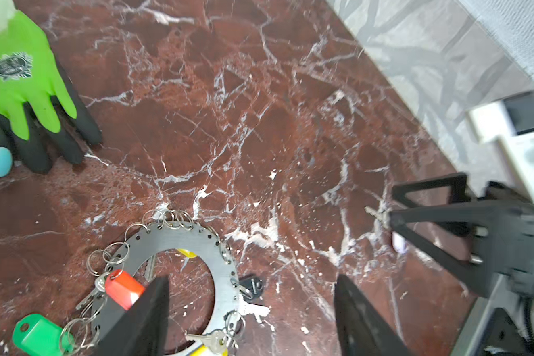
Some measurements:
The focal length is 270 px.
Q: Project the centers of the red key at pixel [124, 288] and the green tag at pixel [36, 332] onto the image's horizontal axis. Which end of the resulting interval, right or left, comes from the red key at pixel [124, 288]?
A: right
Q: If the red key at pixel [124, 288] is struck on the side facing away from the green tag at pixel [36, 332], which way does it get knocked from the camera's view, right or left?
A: left
